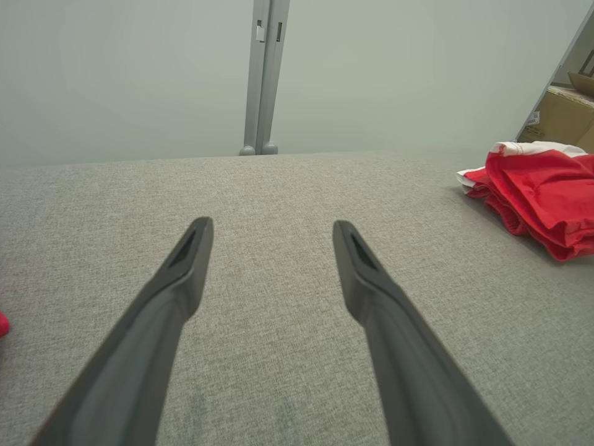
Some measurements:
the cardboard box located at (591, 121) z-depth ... 87.6 centimetres
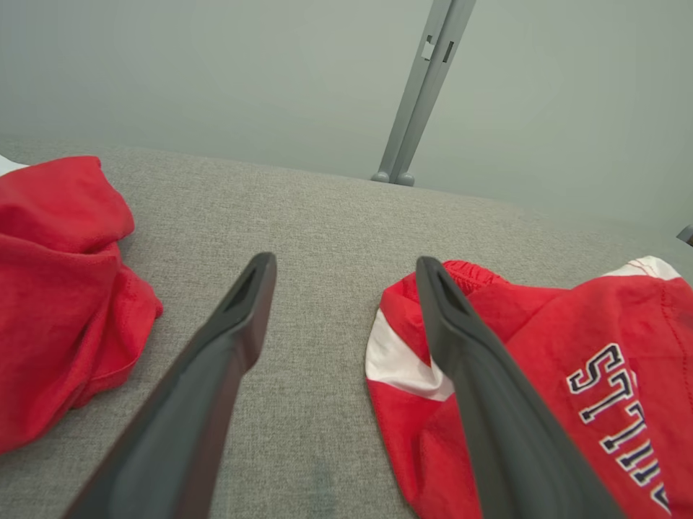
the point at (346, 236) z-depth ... 27.9 centimetres
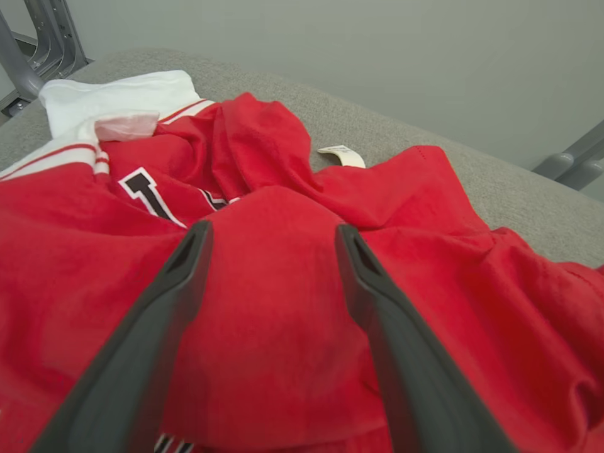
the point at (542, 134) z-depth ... 51.5 centimetres
